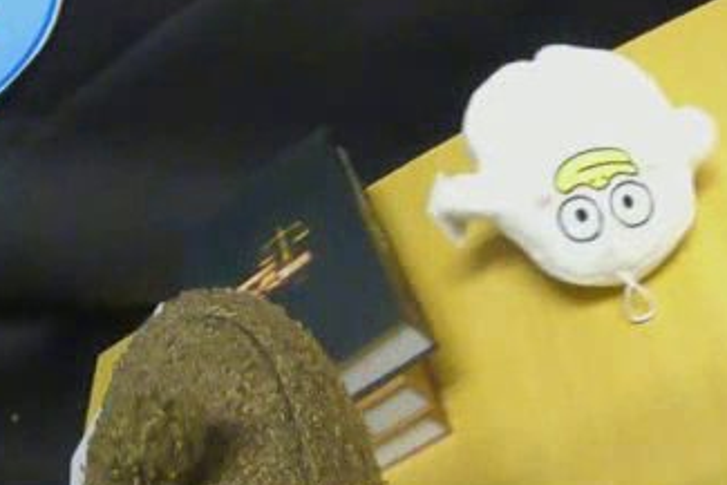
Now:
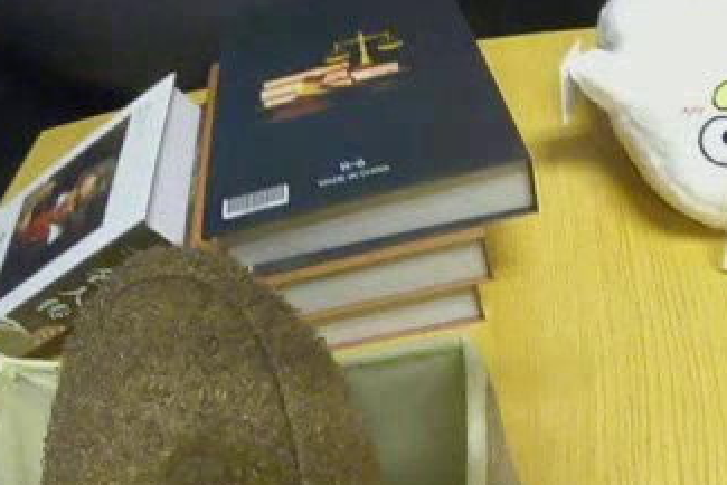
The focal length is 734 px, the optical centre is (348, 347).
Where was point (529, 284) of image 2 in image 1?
[476, 389]
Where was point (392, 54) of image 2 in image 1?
[304, 244]
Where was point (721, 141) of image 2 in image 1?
[577, 221]
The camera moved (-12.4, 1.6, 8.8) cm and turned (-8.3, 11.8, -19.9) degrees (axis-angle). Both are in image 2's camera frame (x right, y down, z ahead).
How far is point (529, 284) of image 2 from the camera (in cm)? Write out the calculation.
In image 1: (476, 389)
Lens distortion: too large to triangulate
Depth ≈ 44.8 cm
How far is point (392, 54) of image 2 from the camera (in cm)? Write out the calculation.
In image 1: (304, 244)
Lens distortion: too large to triangulate
Depth ≈ 42.3 cm
